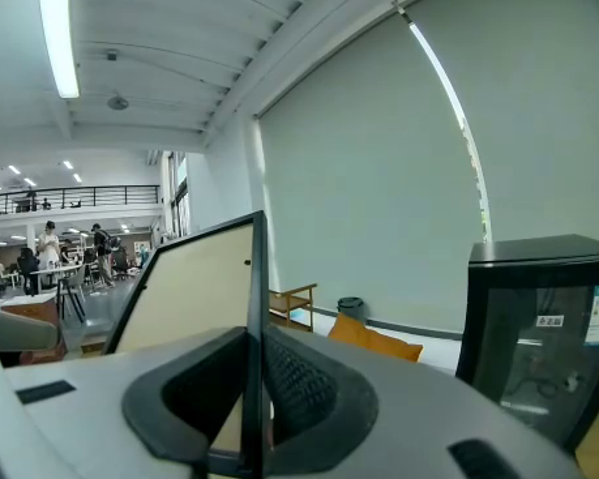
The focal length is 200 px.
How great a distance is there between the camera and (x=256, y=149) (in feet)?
6.551

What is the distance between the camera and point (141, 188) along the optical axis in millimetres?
4356

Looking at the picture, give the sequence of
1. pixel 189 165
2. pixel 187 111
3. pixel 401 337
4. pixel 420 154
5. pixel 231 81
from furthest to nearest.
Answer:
pixel 189 165 → pixel 187 111 → pixel 231 81 → pixel 401 337 → pixel 420 154

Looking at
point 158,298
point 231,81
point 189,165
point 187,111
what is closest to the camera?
point 158,298

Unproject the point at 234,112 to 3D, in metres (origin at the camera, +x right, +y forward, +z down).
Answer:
(-0.721, 1.975, -1.504)

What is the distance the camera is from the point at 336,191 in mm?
1482

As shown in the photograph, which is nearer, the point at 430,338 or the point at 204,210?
the point at 430,338

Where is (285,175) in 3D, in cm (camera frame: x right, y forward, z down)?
(-12.7, 183.2, -61.5)

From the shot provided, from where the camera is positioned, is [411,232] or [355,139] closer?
[411,232]

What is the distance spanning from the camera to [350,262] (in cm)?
148.2

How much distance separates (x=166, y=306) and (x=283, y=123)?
1.995 metres

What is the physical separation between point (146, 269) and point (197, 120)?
288.9 cm

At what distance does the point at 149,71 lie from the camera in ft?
3.657

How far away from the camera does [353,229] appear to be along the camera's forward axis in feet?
4.699

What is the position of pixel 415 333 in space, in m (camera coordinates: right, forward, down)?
(0.789, 1.194, 0.617)

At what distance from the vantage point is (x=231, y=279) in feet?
0.445

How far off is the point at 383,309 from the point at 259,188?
5.217 ft

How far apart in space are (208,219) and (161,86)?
1.958 meters

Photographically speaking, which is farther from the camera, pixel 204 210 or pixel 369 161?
pixel 204 210

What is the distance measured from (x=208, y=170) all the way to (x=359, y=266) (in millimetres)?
2503

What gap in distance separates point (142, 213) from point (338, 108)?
18.388 ft

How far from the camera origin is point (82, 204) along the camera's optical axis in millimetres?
3326

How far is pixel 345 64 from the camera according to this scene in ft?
3.947
